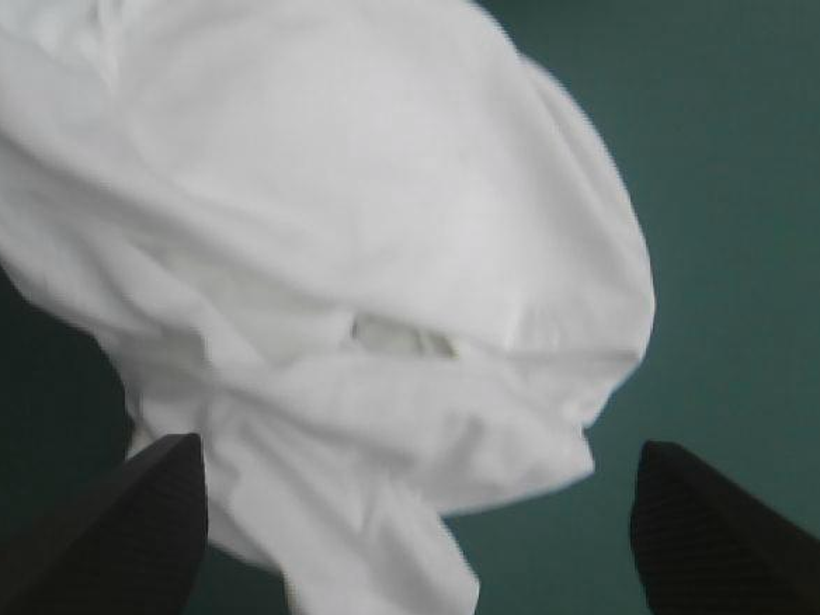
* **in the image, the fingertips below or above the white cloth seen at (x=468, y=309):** Below.
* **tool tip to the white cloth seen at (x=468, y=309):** 0.17 meters.
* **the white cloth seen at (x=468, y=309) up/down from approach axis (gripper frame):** Down: 0.03 meters.
